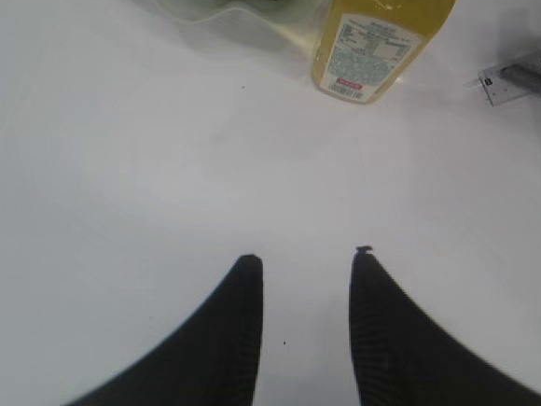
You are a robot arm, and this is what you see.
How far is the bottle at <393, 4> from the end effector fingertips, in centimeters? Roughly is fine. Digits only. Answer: 15
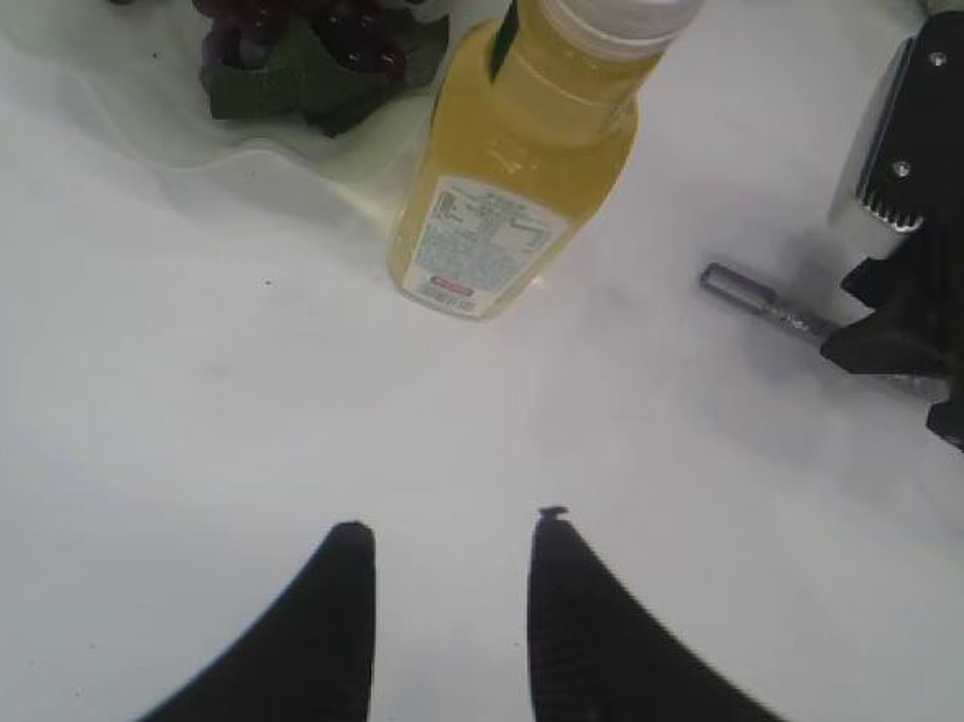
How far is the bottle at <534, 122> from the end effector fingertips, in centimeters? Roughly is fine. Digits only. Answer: 14
